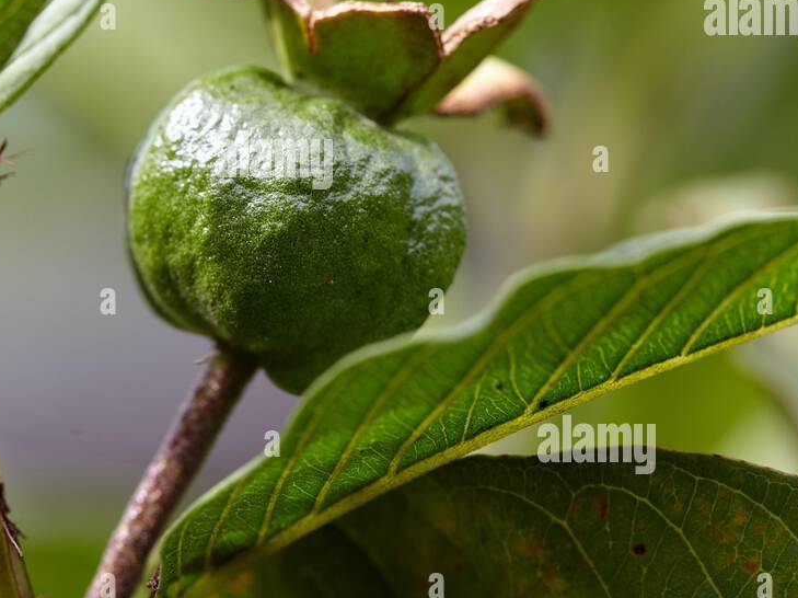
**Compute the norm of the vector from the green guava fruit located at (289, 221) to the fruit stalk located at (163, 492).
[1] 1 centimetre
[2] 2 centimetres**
[2] 2 centimetres

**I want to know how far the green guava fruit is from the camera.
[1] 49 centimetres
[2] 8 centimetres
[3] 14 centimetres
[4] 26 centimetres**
[3] 14 centimetres

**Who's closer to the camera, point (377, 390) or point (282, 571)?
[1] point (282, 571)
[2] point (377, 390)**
[2] point (377, 390)

